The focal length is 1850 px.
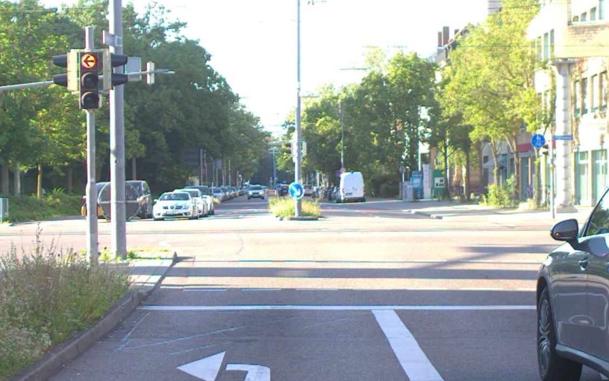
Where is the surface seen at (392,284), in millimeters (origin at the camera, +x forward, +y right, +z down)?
(24388, 1149, 1219)

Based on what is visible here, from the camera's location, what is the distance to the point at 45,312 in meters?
15.2

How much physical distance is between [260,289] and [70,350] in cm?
877

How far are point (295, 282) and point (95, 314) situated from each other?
804 centimetres

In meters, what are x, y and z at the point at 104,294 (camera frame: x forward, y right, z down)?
(17.38, -1.87, 0.97)

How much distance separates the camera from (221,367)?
47.7ft

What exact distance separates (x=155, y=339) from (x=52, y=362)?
3351 mm

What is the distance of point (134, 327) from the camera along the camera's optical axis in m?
18.3

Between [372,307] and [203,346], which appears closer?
[203,346]

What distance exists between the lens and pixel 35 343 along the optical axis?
1296 centimetres

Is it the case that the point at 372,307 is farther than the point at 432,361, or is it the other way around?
the point at 372,307

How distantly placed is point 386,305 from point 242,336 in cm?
427

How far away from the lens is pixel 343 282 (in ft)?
81.7

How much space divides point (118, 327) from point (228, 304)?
4.21m

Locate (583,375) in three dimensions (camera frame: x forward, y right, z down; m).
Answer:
(13.08, 1.96, 1.29)

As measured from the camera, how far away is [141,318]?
19033mm

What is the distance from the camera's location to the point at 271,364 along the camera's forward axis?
1485 centimetres

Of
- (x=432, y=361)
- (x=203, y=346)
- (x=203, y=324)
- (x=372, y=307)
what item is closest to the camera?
(x=432, y=361)

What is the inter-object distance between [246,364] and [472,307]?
6714 millimetres

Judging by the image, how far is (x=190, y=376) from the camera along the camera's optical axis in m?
14.1

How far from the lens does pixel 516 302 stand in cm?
2165

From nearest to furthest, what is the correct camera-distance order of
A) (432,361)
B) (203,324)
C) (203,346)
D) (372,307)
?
1. (432,361)
2. (203,346)
3. (203,324)
4. (372,307)
